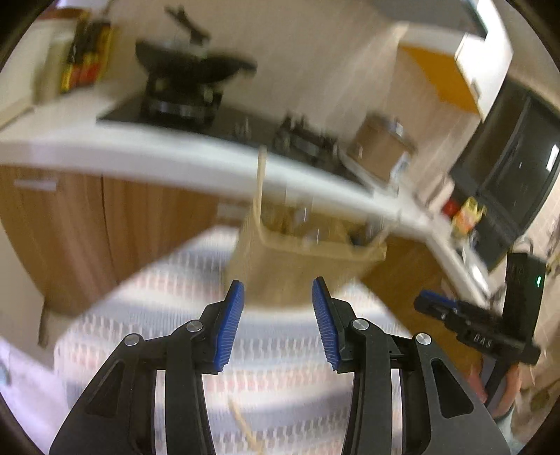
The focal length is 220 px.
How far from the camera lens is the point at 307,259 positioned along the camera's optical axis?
230mm

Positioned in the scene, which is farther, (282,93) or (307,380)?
(282,93)

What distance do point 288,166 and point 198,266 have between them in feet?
0.887

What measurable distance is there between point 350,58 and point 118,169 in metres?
0.995

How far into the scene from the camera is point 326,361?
0.911 ft

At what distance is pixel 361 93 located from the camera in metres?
0.842

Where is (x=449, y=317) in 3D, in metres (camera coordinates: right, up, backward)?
(0.179, -0.090, -0.161)

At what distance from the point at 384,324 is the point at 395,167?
640 millimetres

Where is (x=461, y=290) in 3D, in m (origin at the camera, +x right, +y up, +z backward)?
(0.699, -0.225, -0.588)

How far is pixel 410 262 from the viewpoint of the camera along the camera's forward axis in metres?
0.830

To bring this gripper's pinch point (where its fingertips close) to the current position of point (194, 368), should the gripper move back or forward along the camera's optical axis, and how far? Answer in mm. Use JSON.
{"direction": "back", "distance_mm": 76}

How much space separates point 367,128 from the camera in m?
0.752

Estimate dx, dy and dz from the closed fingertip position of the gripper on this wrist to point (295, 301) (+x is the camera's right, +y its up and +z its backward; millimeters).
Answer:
(24, -71, -184)

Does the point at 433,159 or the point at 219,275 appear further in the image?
the point at 433,159

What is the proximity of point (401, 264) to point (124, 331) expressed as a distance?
1.013 meters

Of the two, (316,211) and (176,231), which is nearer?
(316,211)

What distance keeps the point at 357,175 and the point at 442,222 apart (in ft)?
2.722

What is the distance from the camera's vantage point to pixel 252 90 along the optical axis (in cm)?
73.7

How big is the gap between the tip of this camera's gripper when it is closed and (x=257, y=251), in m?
0.088

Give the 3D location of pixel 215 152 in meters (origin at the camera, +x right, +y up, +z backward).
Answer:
(-0.112, 0.138, -0.342)

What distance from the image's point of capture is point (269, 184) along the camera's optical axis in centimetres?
37.3

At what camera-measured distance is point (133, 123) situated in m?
0.295

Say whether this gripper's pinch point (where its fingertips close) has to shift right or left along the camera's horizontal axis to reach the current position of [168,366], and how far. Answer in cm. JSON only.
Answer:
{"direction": "left", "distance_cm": 3.4}

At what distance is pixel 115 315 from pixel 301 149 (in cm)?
58.4

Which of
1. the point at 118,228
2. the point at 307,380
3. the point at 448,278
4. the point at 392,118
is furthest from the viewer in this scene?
the point at 392,118

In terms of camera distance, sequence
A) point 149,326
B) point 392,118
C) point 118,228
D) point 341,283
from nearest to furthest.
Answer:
1. point 149,326
2. point 341,283
3. point 118,228
4. point 392,118

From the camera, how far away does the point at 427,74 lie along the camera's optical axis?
757mm
